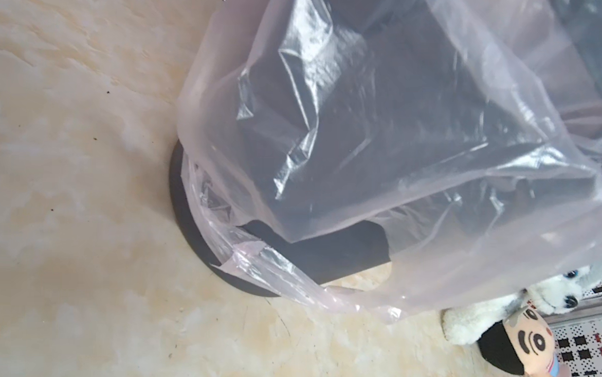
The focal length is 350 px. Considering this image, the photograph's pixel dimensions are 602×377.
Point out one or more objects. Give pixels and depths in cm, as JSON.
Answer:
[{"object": "lined grey bin", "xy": [437, 124], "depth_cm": 11.9}]

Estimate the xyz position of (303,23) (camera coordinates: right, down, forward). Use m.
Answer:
(0.001, -0.052, 0.122)

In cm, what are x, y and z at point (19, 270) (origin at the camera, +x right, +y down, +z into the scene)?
(-17.1, 4.7, 20.5)

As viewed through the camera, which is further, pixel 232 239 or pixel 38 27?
pixel 38 27

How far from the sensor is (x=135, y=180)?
0.28 meters

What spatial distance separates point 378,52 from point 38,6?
0.31 m

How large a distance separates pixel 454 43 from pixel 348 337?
32.4 centimetres

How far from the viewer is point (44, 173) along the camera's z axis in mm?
238

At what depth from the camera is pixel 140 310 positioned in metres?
0.24

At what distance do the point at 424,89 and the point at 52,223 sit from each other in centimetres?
24.0

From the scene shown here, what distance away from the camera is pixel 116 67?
1.035 feet

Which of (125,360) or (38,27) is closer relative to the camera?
(125,360)

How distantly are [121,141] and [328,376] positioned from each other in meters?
0.28

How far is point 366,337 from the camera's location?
390mm

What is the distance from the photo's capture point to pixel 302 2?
121 mm

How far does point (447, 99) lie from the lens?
0.384 feet

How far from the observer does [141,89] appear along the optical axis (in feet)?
1.06

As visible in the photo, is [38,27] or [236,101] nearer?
[236,101]
